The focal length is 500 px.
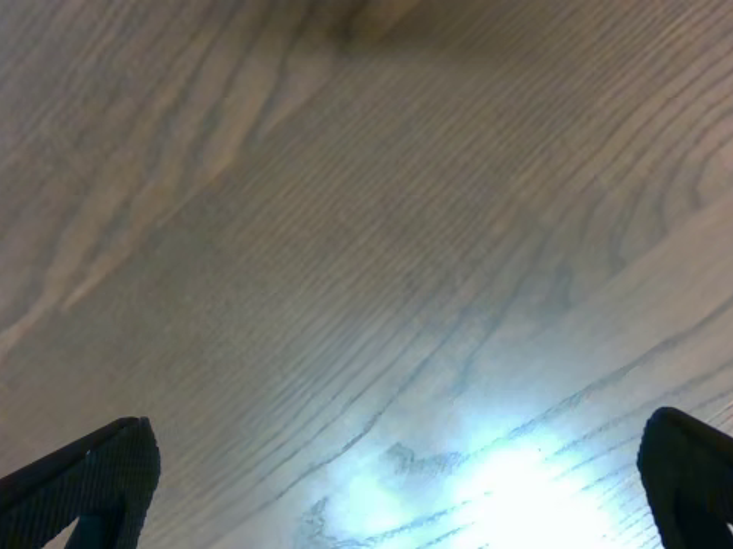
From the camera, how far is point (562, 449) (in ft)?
0.899

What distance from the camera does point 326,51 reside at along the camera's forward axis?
262 mm

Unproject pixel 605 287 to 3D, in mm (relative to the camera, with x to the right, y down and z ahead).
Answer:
(130, 7, 261)

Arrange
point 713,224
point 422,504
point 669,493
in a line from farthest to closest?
point 422,504
point 713,224
point 669,493

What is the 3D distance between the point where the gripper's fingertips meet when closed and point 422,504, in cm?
21.7

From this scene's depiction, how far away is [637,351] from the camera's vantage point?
0.864ft

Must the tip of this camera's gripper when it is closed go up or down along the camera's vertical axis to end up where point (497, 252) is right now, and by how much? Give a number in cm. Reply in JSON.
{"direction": "up", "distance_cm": 4.6}

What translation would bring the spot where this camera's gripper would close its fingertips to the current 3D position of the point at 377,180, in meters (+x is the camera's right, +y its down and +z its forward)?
(0.001, -0.085, 0.172)

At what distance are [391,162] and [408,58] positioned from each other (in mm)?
54

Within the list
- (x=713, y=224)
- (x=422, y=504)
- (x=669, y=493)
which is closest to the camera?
(x=669, y=493)

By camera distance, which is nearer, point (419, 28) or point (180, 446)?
point (419, 28)

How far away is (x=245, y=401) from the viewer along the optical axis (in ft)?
0.951

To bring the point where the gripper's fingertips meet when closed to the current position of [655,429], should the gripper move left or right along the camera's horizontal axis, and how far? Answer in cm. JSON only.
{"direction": "right", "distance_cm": 4.7}

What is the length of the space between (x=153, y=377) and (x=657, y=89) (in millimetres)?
319

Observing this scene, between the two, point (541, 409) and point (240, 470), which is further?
point (240, 470)

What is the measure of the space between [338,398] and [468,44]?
0.205 meters

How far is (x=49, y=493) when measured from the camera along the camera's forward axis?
0.072m

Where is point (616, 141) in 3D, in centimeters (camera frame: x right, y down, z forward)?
(13.1, -7.0, 25.2)

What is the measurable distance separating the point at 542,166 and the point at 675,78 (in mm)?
81

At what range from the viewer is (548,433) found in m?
0.274

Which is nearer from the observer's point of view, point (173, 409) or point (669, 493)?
point (669, 493)

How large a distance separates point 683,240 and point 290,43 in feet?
0.767

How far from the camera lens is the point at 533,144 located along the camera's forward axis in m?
0.256

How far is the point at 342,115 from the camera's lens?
10.44 inches

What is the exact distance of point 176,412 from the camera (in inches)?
11.62

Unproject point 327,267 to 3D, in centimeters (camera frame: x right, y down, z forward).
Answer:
(-2.1, -0.4, 27.6)

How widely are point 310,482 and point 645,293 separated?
0.217m
